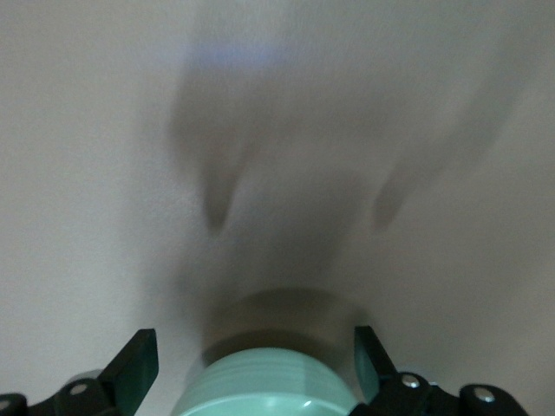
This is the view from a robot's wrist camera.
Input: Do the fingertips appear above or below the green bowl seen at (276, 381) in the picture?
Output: above
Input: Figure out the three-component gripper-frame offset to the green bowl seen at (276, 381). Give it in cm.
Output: 0.9 cm to the right / 3.4 cm down / 1.1 cm forward
